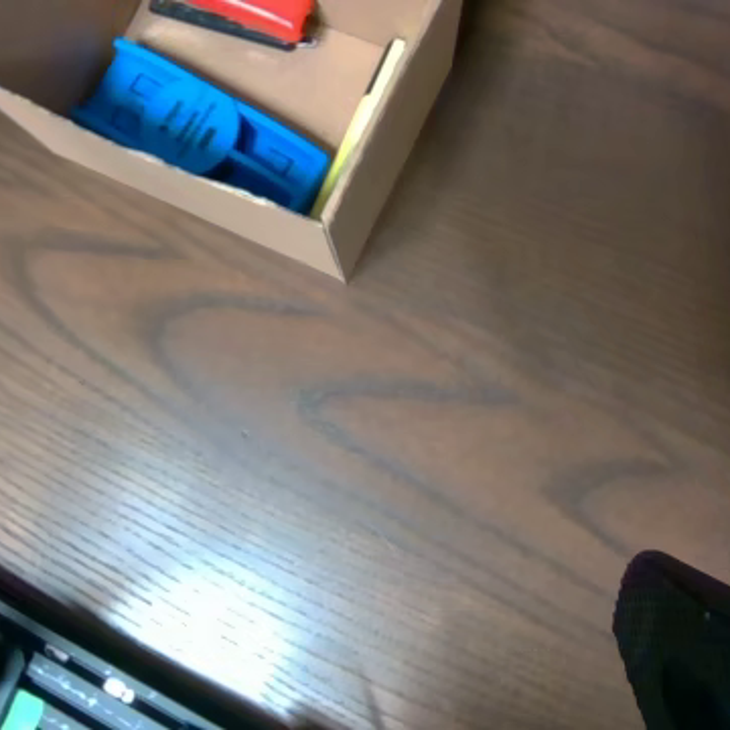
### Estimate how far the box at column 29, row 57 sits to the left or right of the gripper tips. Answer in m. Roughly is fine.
Left by 0.14 metres.

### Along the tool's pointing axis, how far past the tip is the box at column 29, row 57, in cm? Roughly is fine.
Approx. 30 centimetres.

